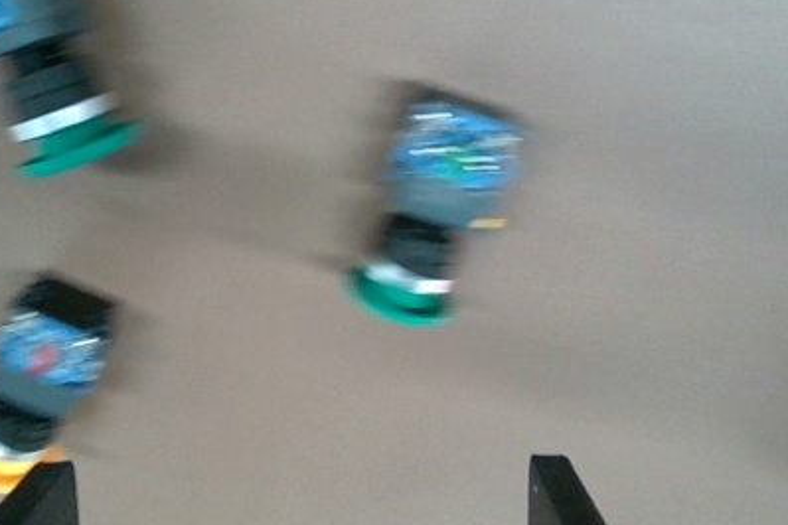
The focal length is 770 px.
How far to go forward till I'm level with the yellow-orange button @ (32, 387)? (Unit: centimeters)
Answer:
around 11.2 cm
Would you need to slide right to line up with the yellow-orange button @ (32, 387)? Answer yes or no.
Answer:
no
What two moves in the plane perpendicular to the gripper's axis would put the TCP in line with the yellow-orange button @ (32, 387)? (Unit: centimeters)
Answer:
10.8 cm left / 2.1 cm down
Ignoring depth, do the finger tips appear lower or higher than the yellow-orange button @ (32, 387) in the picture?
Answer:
lower
